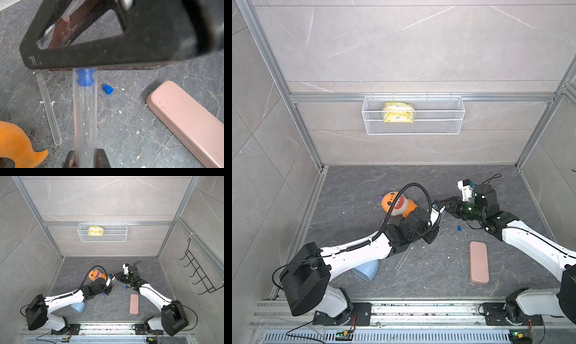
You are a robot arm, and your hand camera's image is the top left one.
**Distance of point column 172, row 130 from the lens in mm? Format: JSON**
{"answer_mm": 278}

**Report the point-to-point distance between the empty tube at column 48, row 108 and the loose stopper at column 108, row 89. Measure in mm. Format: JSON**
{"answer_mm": 130}

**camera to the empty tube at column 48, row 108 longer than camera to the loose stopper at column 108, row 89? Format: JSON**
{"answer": false}

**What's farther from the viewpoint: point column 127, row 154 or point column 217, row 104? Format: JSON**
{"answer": "point column 217, row 104"}

